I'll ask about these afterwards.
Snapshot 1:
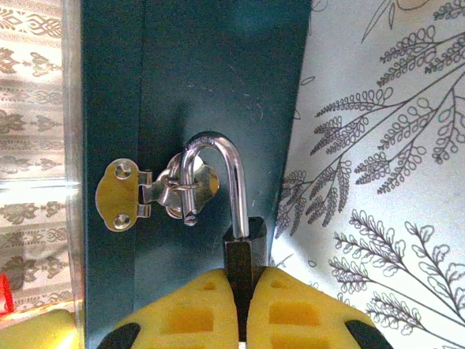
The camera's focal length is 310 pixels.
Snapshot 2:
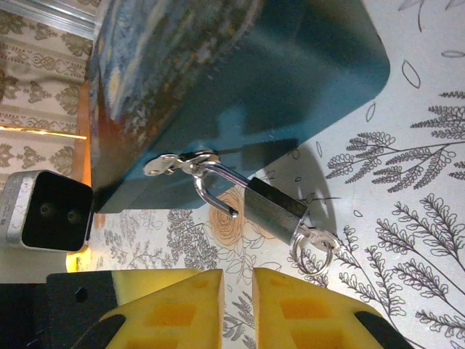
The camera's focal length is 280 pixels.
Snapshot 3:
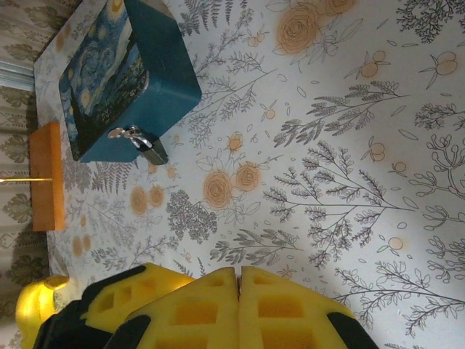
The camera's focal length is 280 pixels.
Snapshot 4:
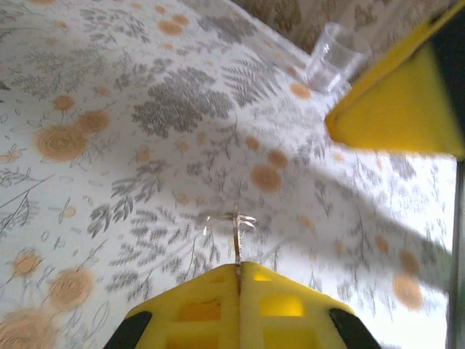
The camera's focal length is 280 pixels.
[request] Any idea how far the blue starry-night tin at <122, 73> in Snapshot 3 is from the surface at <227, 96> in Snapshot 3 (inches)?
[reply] around 4.3 inches
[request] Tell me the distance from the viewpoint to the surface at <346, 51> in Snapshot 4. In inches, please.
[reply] around 16.8 inches
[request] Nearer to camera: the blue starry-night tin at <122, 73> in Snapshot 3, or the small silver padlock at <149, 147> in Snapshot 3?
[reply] the blue starry-night tin
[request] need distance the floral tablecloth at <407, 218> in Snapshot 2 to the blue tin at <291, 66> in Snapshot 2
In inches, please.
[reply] around 2.8 inches
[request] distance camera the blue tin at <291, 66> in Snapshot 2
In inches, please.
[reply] around 3.4 inches
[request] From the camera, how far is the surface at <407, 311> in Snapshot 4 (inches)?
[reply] around 11.8 inches
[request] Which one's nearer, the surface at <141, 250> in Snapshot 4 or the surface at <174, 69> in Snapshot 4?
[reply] the surface at <141, 250> in Snapshot 4
